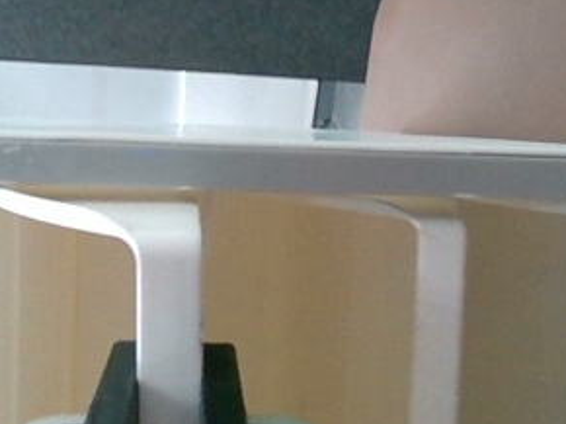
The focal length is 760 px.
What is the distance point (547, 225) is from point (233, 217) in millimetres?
86

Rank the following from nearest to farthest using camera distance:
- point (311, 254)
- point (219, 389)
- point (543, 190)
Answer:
point (219, 389), point (543, 190), point (311, 254)

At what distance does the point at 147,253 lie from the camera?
15.1cm

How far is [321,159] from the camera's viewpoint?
0.180 m

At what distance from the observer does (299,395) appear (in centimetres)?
21.8

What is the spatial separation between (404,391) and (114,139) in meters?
0.104

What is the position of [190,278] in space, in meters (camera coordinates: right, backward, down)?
(-0.018, -0.150, 0.013)

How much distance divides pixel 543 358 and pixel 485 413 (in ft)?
0.077

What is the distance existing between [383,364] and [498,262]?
0.138ft

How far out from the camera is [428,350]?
0.202m

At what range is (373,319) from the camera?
0.702 feet

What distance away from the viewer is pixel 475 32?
411mm

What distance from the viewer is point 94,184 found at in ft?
0.567

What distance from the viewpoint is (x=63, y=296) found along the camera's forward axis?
0.724ft

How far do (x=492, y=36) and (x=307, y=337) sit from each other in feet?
0.772

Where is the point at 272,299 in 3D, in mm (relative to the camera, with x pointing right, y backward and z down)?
(-3, -212, 24)

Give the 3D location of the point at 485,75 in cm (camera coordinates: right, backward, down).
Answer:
(10.5, -39.8, -7.2)

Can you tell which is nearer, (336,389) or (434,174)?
(434,174)

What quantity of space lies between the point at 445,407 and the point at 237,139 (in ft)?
0.289

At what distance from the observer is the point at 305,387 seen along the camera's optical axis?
218 mm

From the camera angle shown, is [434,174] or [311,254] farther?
[311,254]

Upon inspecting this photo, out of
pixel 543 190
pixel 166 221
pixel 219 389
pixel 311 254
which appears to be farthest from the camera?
pixel 311 254
